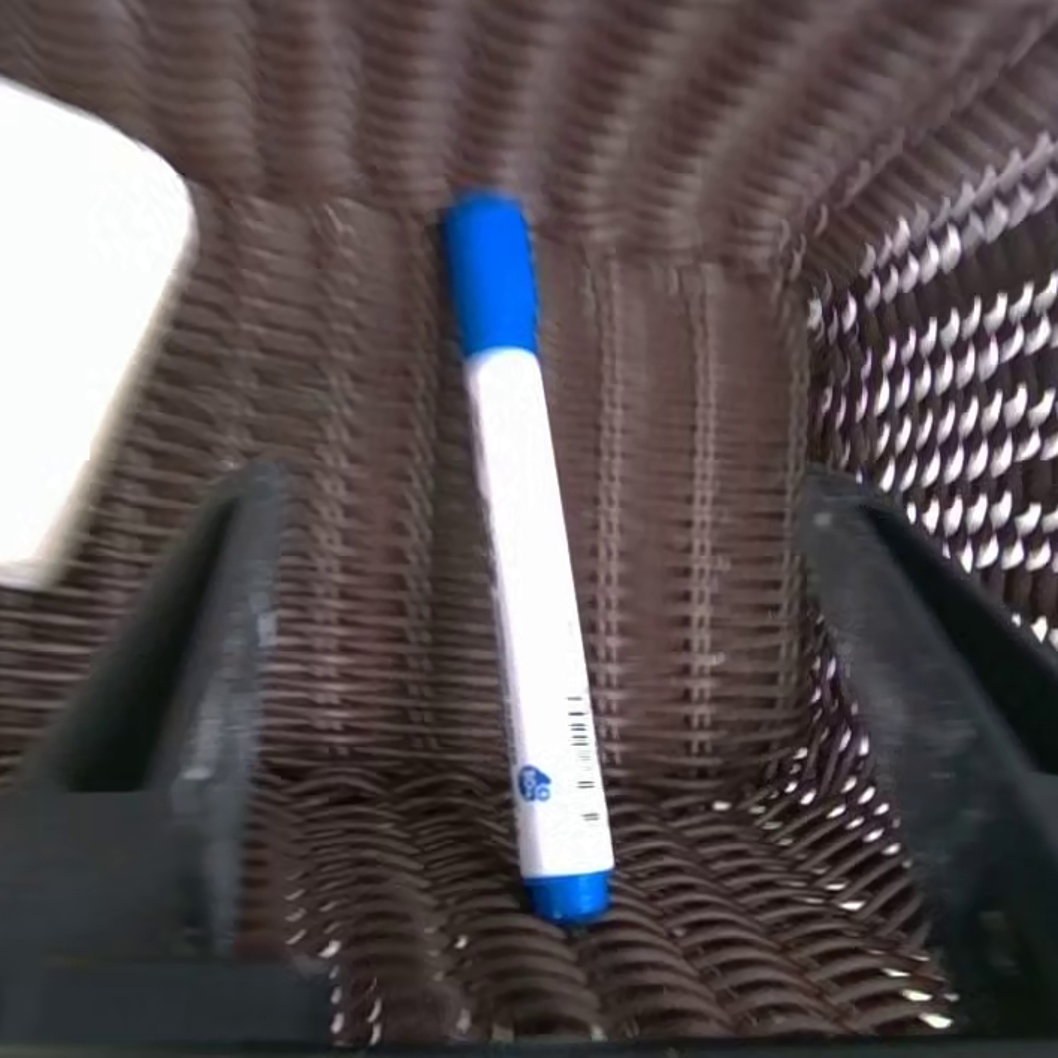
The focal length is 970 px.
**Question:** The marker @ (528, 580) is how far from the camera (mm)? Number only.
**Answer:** 194

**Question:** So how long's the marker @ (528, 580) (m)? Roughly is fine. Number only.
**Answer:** 0.16

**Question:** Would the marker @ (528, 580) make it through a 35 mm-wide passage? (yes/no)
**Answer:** Yes

